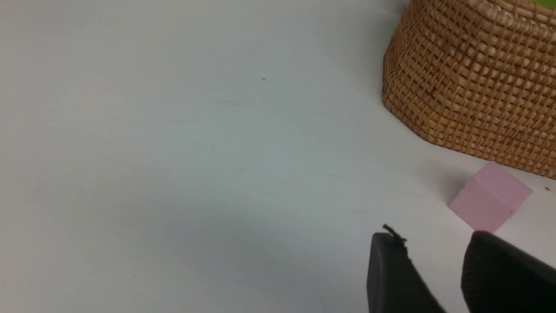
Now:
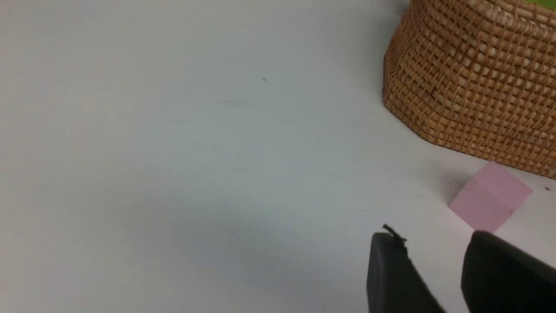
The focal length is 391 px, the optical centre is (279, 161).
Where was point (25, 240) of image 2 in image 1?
[23, 240]
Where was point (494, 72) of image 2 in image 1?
[494, 72]
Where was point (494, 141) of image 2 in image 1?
[494, 140]
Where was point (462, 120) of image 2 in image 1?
[462, 120]
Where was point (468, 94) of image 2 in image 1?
[468, 93]
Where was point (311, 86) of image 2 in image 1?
[311, 86]
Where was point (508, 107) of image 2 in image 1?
[508, 106]
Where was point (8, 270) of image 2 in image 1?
[6, 271]
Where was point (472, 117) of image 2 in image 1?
[472, 117]
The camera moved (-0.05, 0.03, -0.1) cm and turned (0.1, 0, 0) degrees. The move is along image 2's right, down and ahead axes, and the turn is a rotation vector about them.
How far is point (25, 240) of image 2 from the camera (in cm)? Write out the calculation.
Match in image 1: (23, 240)
Lens distortion: small
Without the rotation = (23, 240) rotated by (-0.1, 0, 0) degrees = (23, 241)
Parallax in x = 23 - 25 = -2 px, too small to triangulate
Depth by eye ≈ 21.0 cm
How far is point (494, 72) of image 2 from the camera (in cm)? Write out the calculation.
Match in image 1: (494, 72)
Lens distortion: small
Without the rotation = (494, 72) rotated by (-0.1, 0, 0) degrees = (494, 73)
Parallax in y = 73 - 72 = 1 px, too small to triangulate
Depth by eye ≈ 30.4 cm
